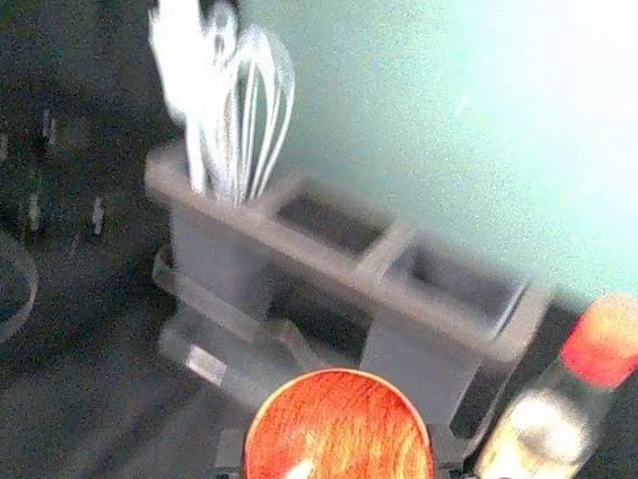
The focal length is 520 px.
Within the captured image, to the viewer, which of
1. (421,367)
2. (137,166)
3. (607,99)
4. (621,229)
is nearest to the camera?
(421,367)

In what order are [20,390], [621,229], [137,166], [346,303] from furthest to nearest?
[621,229]
[137,166]
[346,303]
[20,390]

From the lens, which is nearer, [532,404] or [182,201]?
[532,404]

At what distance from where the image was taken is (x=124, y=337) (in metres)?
0.412

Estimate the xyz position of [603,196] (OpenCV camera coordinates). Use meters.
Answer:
(0.400, -0.060, 0.744)

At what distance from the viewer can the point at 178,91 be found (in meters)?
0.280

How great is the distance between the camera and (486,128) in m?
0.783

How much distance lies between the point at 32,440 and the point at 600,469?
1.318ft

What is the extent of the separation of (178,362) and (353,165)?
0.612m

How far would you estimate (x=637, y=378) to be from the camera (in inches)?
17.49

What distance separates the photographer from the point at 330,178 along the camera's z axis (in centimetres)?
97.8

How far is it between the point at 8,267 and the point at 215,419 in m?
0.249

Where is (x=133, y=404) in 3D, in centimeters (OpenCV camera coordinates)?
(-13.5, 12.0, 36.7)

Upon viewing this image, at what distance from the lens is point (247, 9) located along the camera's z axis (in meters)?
0.897

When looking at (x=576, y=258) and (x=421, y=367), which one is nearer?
(x=421, y=367)

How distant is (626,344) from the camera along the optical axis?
22.5cm

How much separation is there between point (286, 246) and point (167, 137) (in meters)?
0.489

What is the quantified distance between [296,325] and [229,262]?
15.0 centimetres

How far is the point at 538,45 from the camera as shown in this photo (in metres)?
0.696

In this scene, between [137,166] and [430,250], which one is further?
[137,166]

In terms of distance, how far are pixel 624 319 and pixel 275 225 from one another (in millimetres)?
175

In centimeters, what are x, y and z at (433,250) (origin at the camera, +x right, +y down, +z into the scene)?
(6.3, 0.6, 28.7)

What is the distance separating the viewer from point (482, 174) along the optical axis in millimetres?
822
